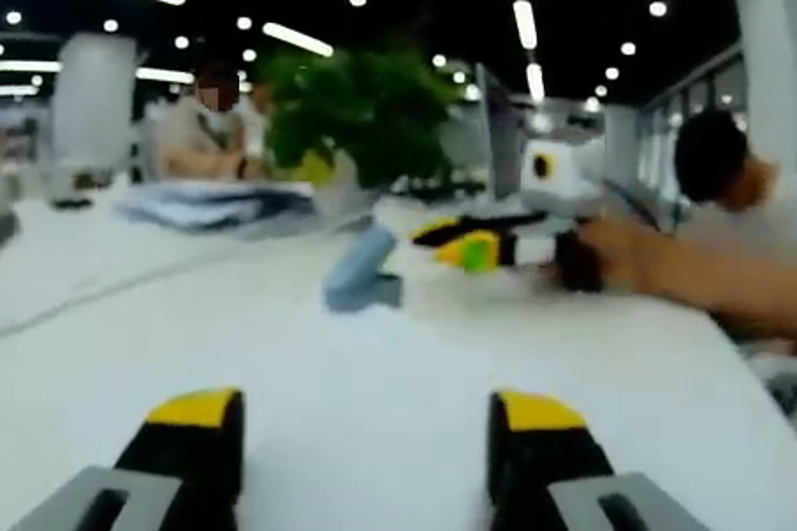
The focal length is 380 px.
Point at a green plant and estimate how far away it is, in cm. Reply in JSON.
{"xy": [370, 104], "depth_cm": 45.1}
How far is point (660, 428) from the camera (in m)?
0.127
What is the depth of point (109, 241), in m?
0.379
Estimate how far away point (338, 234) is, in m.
0.508
